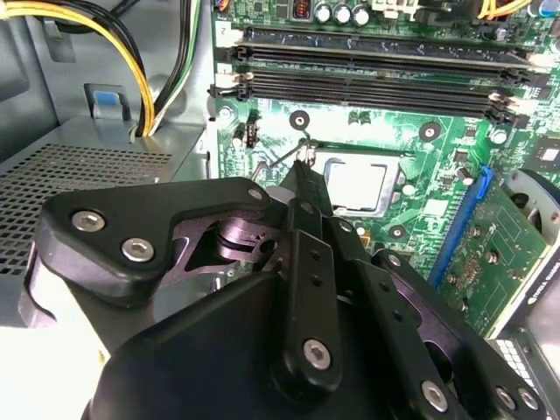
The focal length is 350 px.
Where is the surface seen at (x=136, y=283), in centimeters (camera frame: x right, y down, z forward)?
(-2.8, 1.5, 6.7)

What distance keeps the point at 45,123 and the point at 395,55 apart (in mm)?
210

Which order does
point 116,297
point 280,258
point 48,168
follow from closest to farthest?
point 116,297, point 280,258, point 48,168

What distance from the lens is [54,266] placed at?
0.07 meters

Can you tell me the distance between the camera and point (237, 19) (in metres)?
0.17

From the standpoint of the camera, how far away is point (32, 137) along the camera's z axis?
0.21 m

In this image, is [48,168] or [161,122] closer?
[48,168]

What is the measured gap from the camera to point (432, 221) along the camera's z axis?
0.772 ft

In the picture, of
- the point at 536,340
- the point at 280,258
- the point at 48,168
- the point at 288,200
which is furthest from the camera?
the point at 536,340

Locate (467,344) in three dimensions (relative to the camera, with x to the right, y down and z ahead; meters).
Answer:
(0.052, 0.038, 0.094)

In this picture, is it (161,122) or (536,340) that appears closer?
(161,122)

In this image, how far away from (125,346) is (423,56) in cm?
15.3

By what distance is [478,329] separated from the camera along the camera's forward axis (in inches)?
7.69

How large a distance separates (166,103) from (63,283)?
5.70 inches

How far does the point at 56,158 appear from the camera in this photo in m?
0.18

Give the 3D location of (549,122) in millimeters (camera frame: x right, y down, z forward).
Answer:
(149, -47, 189)

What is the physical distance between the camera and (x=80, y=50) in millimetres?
199

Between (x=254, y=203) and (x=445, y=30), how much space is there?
0.14 m

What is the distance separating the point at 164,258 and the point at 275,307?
1.07 inches

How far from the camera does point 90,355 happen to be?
0.214 feet

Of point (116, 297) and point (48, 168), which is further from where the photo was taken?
point (48, 168)

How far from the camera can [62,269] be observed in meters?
0.07

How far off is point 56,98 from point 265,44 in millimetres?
148
